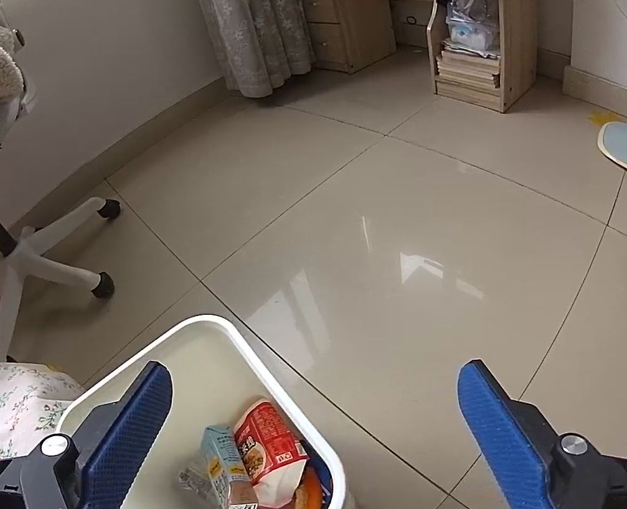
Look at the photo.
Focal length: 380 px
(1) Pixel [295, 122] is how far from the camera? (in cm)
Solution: about 112.3 centimeters
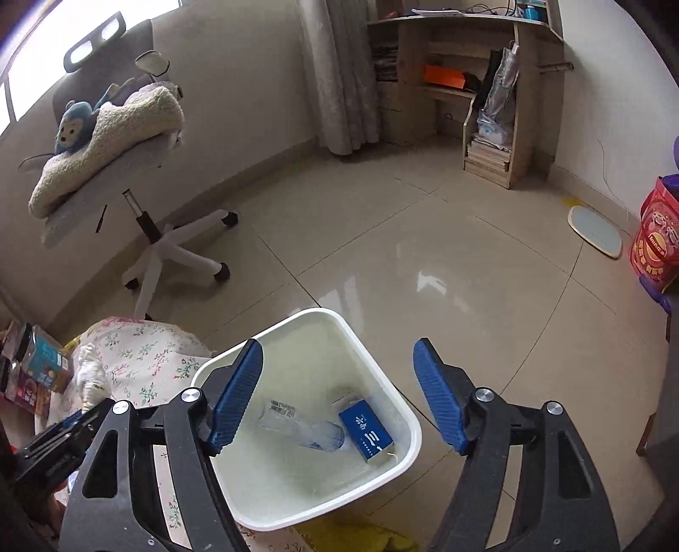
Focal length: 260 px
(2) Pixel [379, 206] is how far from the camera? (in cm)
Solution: about 90.8 centimeters
